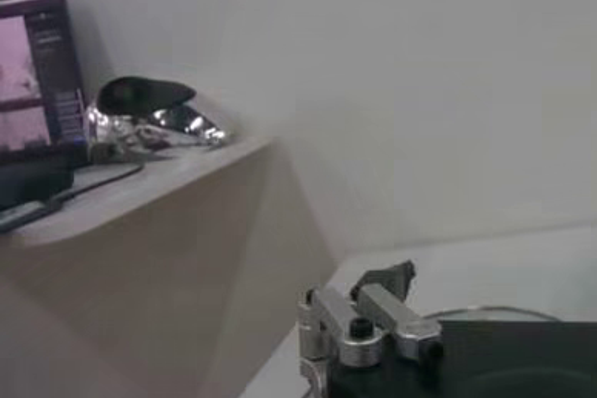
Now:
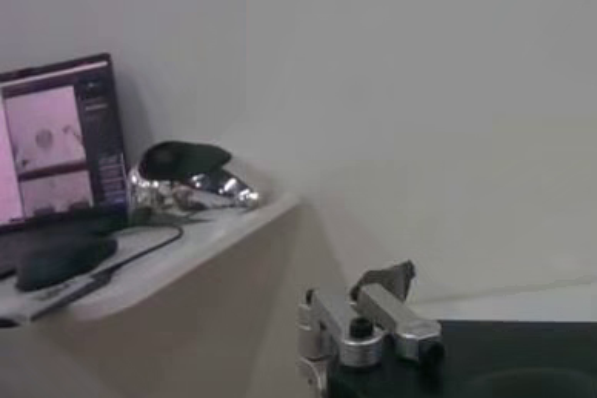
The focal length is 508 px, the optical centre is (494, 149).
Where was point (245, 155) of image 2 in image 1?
[210, 94]
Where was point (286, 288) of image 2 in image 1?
[256, 231]
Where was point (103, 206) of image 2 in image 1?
[61, 145]
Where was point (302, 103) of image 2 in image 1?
[271, 40]
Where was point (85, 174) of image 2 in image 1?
[40, 110]
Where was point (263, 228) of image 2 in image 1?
[231, 165]
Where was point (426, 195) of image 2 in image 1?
[400, 138]
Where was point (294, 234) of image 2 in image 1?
[264, 176]
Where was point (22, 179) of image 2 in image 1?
out of view
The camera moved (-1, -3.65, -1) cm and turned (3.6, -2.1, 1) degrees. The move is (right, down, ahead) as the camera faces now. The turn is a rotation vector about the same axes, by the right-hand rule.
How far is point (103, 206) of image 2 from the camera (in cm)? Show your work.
Same point in image 1: (61, 145)
Lens distortion: too large to triangulate
Depth ~ 75.7 cm
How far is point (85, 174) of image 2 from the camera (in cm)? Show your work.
Same point in image 1: (40, 110)
Lens distortion: too large to triangulate
Depth ~ 75.8 cm
